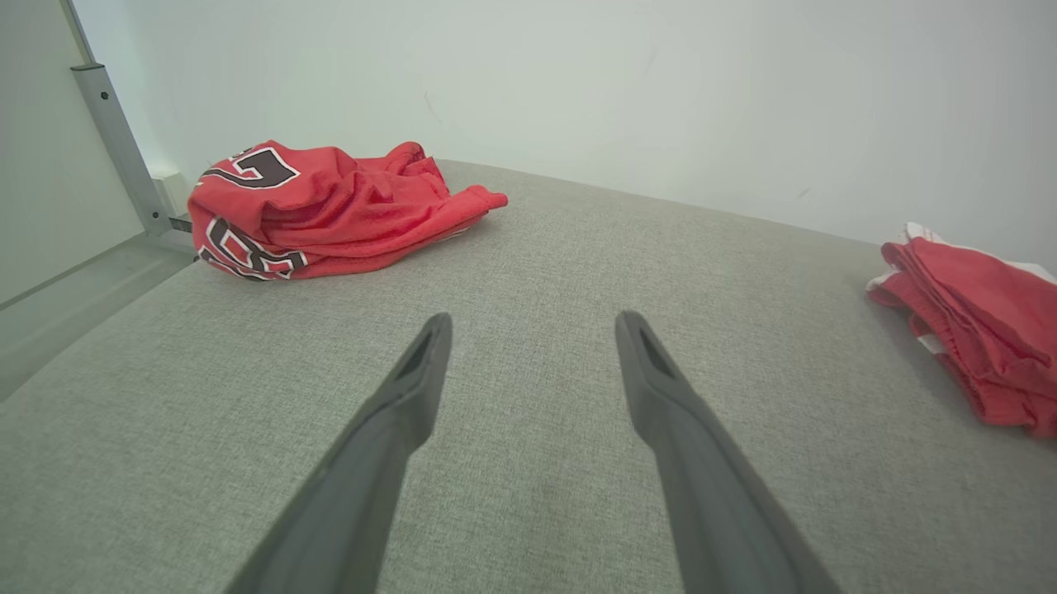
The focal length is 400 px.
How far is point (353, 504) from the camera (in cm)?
6.2
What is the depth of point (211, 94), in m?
0.690
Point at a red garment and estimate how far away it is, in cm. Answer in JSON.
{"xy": [302, 213], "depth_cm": 24.9}
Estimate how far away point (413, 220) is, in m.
0.291
